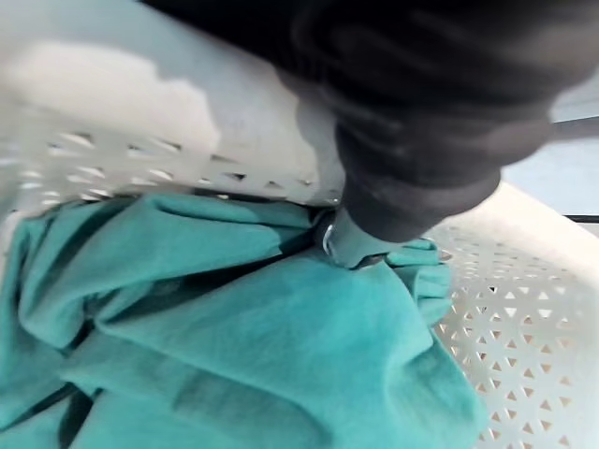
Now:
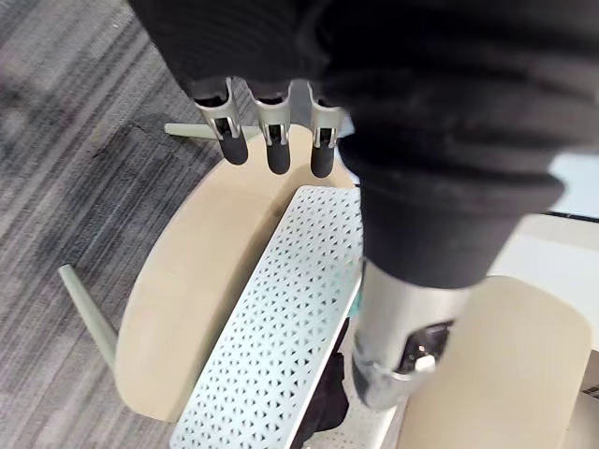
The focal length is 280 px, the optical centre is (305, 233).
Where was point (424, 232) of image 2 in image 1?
on the gripper
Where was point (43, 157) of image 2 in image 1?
out of view
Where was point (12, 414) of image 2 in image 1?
out of view
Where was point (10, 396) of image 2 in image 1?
out of view
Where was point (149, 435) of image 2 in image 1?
out of view
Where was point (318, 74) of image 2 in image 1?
on the gripper
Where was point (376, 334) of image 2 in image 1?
on the gripper
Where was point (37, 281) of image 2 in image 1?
out of view
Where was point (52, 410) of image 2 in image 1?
out of view
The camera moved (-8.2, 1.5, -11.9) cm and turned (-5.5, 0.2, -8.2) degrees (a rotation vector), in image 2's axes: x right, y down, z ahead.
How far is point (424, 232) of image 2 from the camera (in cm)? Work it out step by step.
Same point in image 1: it moves with the camera, so can't triangulate
Estimated depth: about 5.9 cm
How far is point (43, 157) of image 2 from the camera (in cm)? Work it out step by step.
Same point in image 1: out of view, so can't triangulate
Estimated depth: about 49.3 cm
